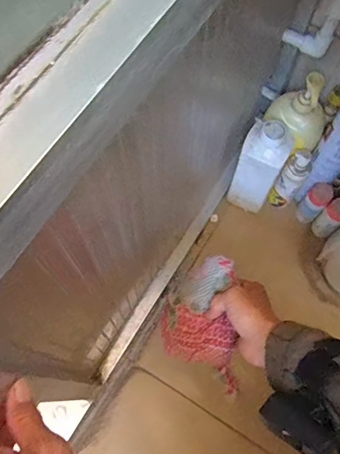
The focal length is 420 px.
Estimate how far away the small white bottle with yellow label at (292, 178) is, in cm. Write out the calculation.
Opposite edges: (308, 151), (274, 206)
True span ≈ 12.3 cm
Span in pixels = √((308 − 274)² + (206 − 151)²) = 65 px
Depth = focal length × true span / span in pixels = 420 × 12.3 / 65 = 79.5 cm
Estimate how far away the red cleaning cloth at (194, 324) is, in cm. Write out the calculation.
Opposite edges: (229, 258), (229, 394)
True span ≈ 18.1 cm
Span in pixels = 394 − 258 = 136 px
Depth = focal length × true span / span in pixels = 420 × 18.1 / 136 = 55.9 cm
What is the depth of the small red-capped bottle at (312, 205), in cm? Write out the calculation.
Opposite edges: (330, 184), (298, 220)
True span ≈ 9.6 cm
Span in pixels = √((330 − 298)² + (220 − 184)²) = 48 px
Depth = focal length × true span / span in pixels = 420 × 9.6 / 48 = 84.0 cm
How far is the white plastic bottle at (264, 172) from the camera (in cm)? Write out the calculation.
Opposite edges: (280, 121), (237, 206)
True span ≈ 17.9 cm
Span in pixels = √((280 − 237)² + (206 − 121)²) = 95 px
Depth = focal length × true span / span in pixels = 420 × 17.9 / 95 = 79.1 cm
